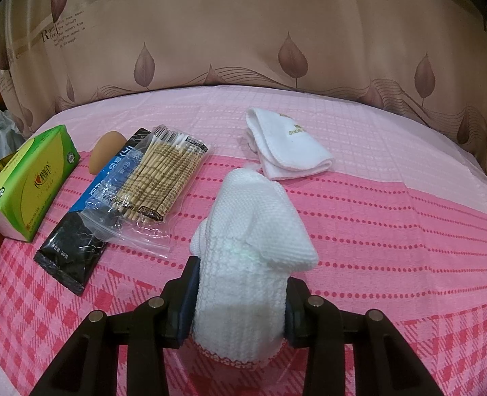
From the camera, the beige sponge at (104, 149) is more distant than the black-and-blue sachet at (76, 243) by 5.7 cm.
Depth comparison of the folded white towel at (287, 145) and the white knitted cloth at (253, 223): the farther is the folded white towel.
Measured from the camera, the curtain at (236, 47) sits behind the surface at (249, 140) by 7.6 cm.
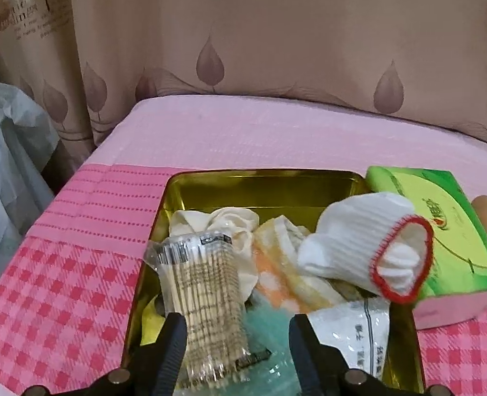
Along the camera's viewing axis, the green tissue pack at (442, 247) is 16.8 cm out.
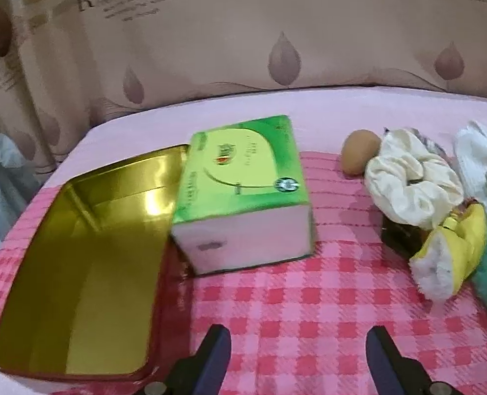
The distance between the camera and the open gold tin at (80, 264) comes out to 28.7 cm.
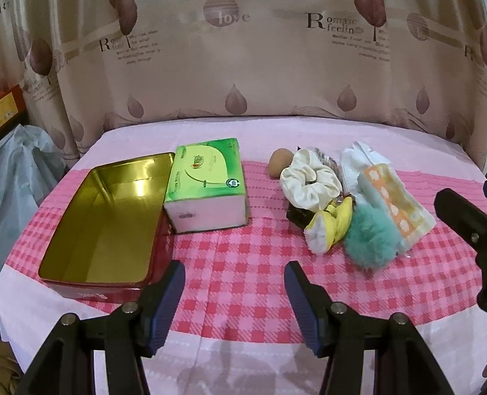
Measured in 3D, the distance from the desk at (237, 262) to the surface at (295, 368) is 13.7 cm.
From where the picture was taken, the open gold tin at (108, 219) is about 31.3 cm away.
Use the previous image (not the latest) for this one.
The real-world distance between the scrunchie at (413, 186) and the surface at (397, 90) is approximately 32.8 cm.
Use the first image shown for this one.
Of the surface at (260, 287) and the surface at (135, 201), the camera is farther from the surface at (135, 201).
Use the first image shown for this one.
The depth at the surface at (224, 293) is 7.4 cm.
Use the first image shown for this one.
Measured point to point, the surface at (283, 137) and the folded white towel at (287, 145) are 1.2 cm apart.
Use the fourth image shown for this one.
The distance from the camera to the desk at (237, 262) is 24.9 cm.
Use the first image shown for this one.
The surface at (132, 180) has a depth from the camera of 15.4 cm.
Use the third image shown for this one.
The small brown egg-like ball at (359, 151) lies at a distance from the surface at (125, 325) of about 26.5 cm.
